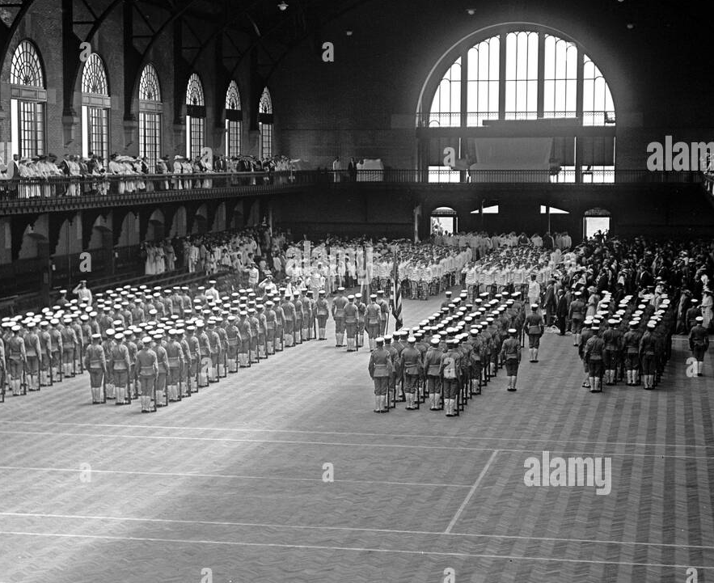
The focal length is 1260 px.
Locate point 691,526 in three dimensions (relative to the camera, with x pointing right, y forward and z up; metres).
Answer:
(4.80, 18.10, -3.37)

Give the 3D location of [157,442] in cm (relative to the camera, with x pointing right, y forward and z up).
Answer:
(-377, 2364, -285)

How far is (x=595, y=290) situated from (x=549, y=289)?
7.41 ft

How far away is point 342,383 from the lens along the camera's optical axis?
30.5 m

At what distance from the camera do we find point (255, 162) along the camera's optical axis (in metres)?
62.7

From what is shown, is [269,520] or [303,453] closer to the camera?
[269,520]

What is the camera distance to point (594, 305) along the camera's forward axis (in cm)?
3798

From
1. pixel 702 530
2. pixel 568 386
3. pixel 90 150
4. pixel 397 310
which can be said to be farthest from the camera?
pixel 90 150

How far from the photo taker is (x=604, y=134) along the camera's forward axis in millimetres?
67247

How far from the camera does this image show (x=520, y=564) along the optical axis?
53.6 ft

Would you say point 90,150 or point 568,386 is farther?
point 90,150

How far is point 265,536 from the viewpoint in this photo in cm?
1758

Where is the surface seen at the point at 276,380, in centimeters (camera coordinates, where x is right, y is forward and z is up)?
(-199, 3093, -219)

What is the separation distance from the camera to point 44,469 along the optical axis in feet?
69.8

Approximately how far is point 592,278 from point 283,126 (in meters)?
31.2

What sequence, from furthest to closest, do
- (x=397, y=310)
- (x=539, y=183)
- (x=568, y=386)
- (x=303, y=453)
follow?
(x=539, y=183)
(x=397, y=310)
(x=568, y=386)
(x=303, y=453)

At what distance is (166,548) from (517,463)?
7.55 metres

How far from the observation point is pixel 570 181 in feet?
220

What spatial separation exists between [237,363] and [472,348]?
6.97 m

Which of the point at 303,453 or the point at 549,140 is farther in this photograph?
the point at 549,140

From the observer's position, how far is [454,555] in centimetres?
1676

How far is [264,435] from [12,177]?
16.4 meters

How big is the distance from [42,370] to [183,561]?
14348 mm
